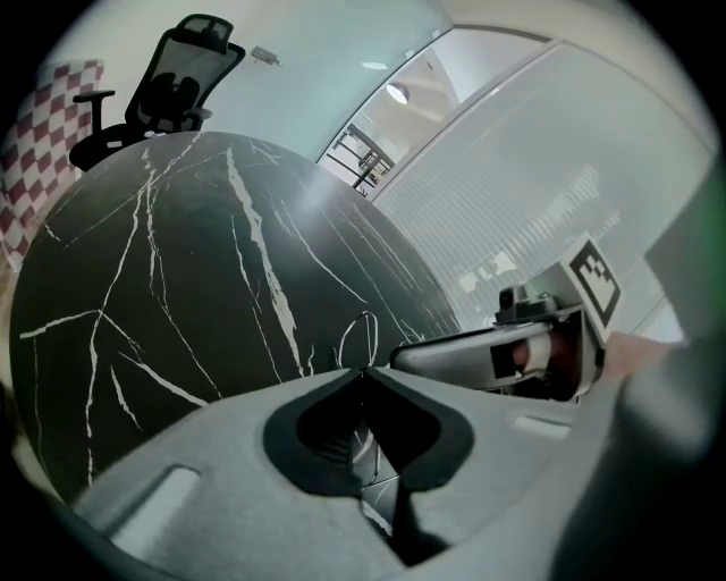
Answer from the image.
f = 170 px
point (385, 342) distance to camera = 208 millimetres
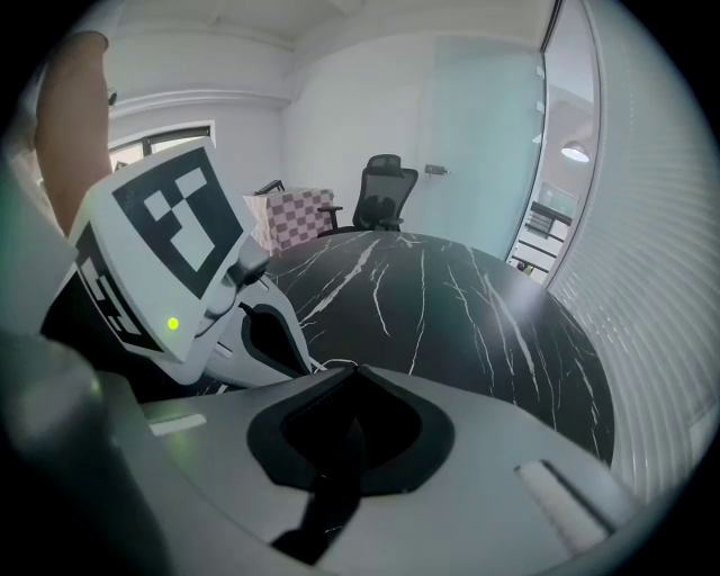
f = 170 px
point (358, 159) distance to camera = 1598 millimetres
